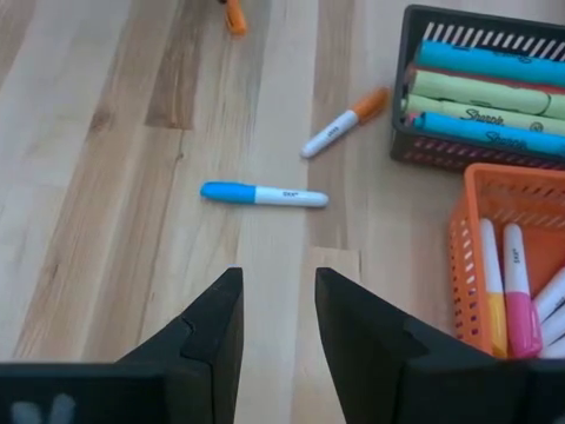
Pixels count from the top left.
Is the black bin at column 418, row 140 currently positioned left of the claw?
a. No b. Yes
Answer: a
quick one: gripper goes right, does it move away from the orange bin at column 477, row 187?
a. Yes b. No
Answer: b
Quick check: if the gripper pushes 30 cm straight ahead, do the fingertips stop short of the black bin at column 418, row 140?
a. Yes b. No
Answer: b
